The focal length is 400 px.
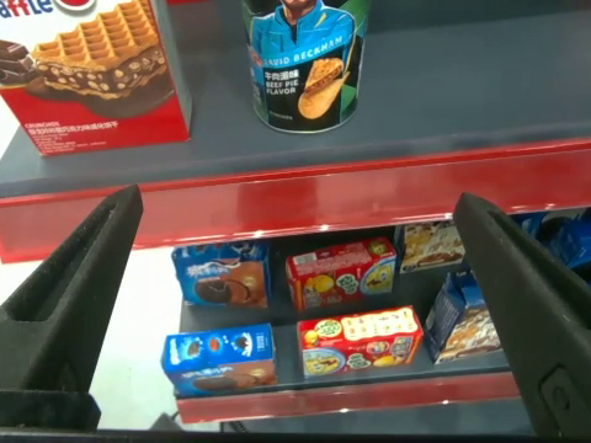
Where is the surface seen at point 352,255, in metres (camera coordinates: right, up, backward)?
(0.077, -0.046, -0.555)

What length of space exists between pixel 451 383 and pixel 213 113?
1.535ft

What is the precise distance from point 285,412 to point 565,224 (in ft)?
1.441

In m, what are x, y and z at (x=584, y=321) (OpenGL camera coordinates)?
(0.059, -0.021, -0.086)

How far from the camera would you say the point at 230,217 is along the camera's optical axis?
238 millimetres

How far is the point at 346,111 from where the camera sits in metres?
0.244

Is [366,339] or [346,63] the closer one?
[346,63]

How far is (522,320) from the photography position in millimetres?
95

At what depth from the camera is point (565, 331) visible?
81 millimetres

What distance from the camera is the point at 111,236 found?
9.9cm

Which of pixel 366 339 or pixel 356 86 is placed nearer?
pixel 356 86

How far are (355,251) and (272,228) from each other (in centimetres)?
33.0

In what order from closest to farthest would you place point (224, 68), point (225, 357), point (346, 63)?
1. point (346, 63)
2. point (224, 68)
3. point (225, 357)

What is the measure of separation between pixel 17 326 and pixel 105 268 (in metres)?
0.027

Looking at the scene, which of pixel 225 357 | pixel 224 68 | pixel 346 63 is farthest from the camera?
pixel 225 357

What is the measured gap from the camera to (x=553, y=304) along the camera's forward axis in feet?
0.284

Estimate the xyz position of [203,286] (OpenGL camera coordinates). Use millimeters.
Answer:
(-133, -94, -574)

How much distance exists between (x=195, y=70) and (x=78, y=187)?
0.125 metres

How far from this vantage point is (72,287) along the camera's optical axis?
8.2 cm

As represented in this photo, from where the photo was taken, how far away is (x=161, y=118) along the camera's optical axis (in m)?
0.231

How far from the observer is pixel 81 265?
0.088m

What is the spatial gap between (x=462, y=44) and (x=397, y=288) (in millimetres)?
377

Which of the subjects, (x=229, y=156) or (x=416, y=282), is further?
(x=416, y=282)
